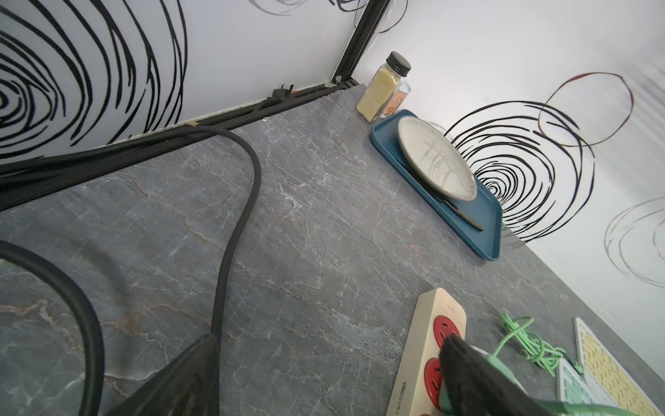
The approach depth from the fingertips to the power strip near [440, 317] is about 10.6cm.
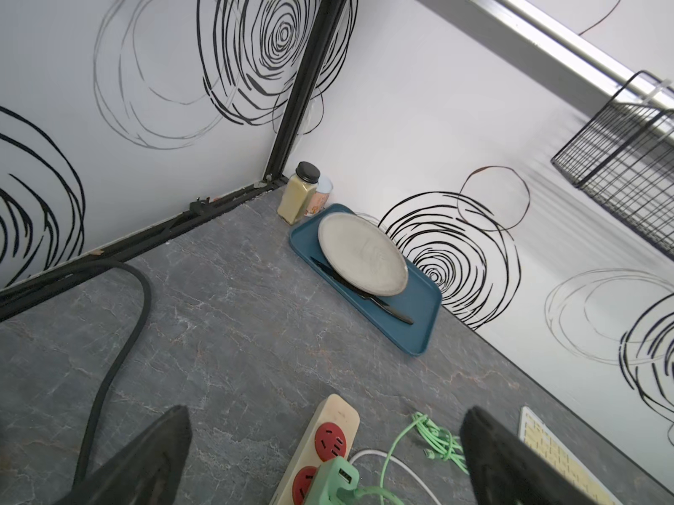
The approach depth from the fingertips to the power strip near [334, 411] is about 15.0cm.
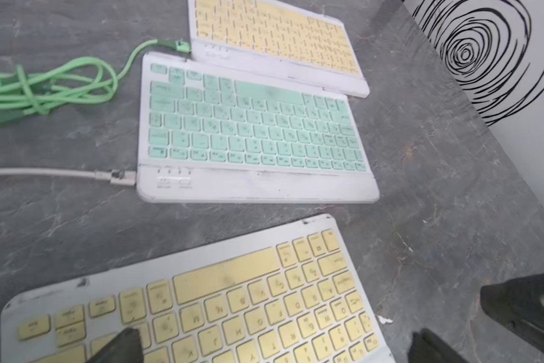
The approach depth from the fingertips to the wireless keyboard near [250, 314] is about 8.4cm.
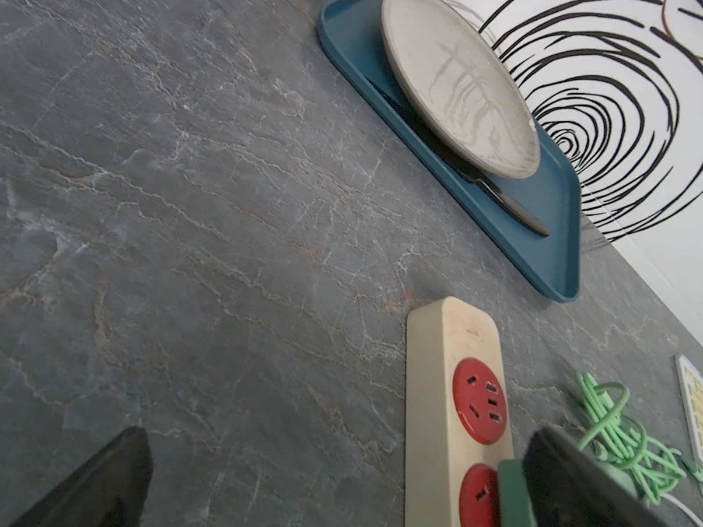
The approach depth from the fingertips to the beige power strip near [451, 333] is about 9.5cm.
